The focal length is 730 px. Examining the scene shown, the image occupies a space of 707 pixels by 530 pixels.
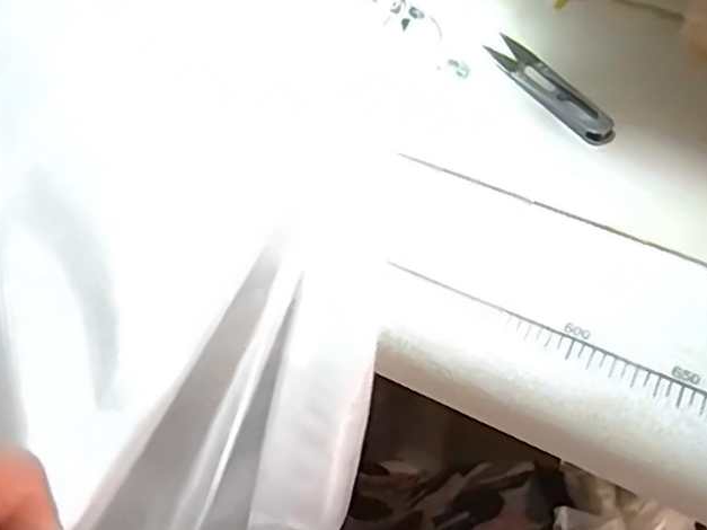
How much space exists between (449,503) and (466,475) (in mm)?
27

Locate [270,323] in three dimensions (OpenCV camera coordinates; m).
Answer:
(-0.035, 0.024, 0.311)

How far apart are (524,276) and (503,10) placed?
7.58 inches

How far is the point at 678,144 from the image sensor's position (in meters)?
0.391

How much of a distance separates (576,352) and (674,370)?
43 mm

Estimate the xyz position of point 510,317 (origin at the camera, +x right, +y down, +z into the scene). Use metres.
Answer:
(0.074, 0.025, 0.343)

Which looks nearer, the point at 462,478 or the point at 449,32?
the point at 449,32

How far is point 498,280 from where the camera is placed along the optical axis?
35.3 cm

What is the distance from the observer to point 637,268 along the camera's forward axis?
35.5 cm

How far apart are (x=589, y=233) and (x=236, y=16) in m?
0.219

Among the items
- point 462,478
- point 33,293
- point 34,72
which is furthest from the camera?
point 462,478

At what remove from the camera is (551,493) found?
0.503 m

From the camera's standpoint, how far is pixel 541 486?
0.512m

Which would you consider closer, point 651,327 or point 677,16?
point 651,327

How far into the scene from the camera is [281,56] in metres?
0.394

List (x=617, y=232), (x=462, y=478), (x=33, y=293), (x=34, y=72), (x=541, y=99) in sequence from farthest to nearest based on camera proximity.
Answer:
(x=462, y=478)
(x=541, y=99)
(x=617, y=232)
(x=34, y=72)
(x=33, y=293)

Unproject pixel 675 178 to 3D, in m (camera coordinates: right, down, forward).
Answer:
(0.170, -0.045, 0.382)

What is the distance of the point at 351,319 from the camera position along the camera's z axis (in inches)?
13.90

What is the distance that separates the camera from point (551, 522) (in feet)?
1.597

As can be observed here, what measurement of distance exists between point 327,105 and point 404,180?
5.7 centimetres

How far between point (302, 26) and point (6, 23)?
0.152m

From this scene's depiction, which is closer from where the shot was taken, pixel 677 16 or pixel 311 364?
pixel 311 364

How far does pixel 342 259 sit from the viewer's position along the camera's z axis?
353 mm
